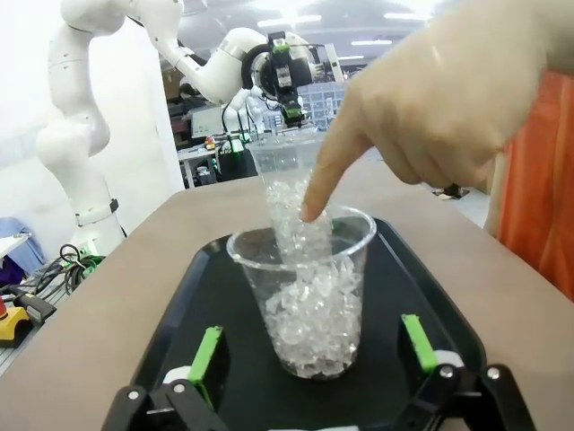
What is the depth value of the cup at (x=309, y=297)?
Approx. 0.18 meters
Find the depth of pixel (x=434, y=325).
Approx. 0.23 meters
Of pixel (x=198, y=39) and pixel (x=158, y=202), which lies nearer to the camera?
Pixel (x=158, y=202)
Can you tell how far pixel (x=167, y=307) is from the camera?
Approx. 0.31 meters
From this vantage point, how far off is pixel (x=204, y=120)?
Approx. 3.50 meters
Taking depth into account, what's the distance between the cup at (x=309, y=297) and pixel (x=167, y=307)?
Approx. 0.19 meters
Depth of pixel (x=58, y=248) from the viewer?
Approx. 1.93 meters
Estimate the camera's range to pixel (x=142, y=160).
Approx. 1.71 meters
